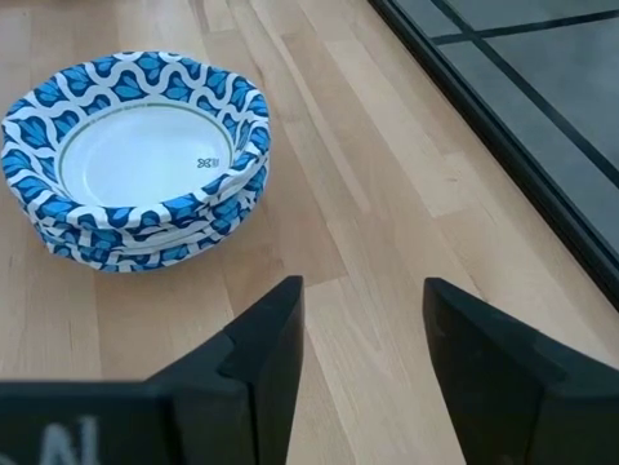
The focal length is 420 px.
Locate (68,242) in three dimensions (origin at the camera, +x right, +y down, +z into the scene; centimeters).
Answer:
(-14.7, 0.6, 25.7)

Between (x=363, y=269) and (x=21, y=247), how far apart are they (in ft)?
0.853

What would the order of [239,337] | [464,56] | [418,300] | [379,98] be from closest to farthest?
1. [239,337]
2. [418,300]
3. [379,98]
4. [464,56]

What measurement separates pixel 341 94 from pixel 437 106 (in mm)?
104

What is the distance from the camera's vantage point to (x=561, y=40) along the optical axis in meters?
2.206

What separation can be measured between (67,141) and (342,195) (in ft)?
0.710

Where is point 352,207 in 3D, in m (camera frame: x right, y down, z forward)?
(0.036, -0.021, 0.351)

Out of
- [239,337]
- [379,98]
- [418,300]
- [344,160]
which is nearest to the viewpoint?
[239,337]

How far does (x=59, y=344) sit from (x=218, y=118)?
20.4cm

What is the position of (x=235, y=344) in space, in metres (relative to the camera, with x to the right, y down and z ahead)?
(-0.012, 0.019, 0.070)

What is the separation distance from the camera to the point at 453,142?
0.408m

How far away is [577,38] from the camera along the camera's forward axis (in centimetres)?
223.3

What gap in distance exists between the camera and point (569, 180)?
63.47 inches

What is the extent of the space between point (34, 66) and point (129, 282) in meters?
0.299

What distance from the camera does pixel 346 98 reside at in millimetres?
440

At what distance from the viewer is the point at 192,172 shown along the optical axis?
0.333 meters

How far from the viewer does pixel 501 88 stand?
75.72 inches

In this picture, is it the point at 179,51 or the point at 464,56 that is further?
the point at 464,56

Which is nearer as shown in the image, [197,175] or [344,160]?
[197,175]

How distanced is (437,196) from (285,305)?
303 mm

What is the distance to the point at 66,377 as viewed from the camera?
264mm

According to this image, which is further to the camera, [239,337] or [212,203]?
[212,203]

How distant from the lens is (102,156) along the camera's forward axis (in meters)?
0.332
